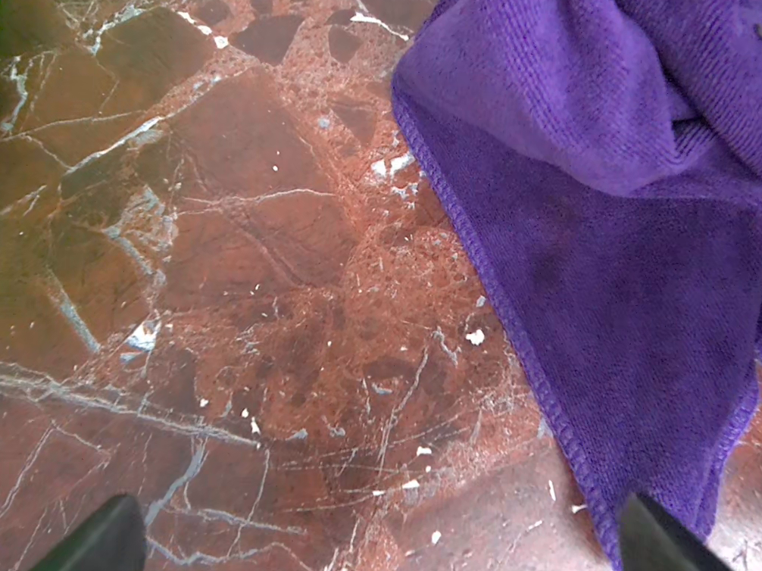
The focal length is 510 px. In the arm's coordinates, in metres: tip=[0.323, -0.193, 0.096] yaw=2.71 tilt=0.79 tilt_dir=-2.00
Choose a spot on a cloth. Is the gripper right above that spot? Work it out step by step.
Cloth: pixel (710, 191)
Spot straight below the gripper: (378, 478)
Error right in the image ≈ 0.111 m
Error up in the image ≈ 0.085 m
Image right, in the arm's axes = (cos(yaw), sin(yaw)) = (cos(2.71), sin(2.71)) = (-0.908, 0.418)
Image up, in the arm's axes = (-sin(yaw), cos(yaw)) = (-0.418, -0.908)
Move = error right × image right + error up × image up = 0.111 × (-0.908, 0.418) + 0.085 × (-0.418, -0.908) = (-0.136, -0.031) m
New position = tip + move = (0.323, -0.193) + (-0.136, -0.031) = (0.187, -0.224) m
Distance to move = √((-0.136)² + (-0.031)²) = 0.139 m
Lined up (within 0.02 m)? 0.139 ≥ 0.02, so no
